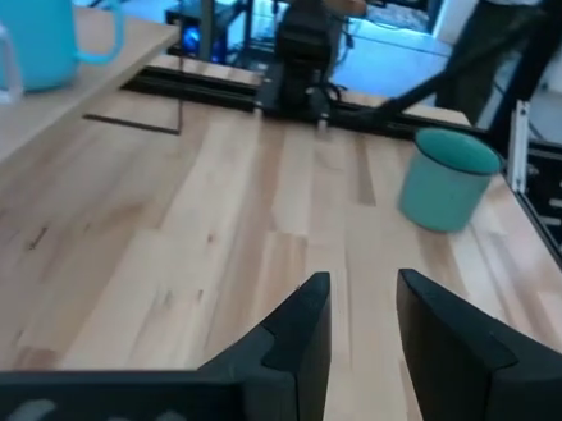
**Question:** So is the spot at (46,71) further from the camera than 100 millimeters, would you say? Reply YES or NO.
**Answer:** YES

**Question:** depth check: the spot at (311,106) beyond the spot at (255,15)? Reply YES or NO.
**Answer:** NO

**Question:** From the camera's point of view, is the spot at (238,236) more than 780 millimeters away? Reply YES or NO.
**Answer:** NO

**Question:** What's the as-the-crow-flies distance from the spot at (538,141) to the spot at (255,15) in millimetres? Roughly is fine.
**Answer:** About 2693 millimeters

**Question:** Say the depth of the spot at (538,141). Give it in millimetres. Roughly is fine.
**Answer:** About 730 millimeters

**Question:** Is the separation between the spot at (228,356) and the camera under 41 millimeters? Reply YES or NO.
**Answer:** NO

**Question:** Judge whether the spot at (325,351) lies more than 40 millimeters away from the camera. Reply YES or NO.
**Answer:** YES

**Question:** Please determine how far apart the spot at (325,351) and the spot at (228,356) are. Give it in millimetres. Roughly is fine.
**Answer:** About 32 millimeters

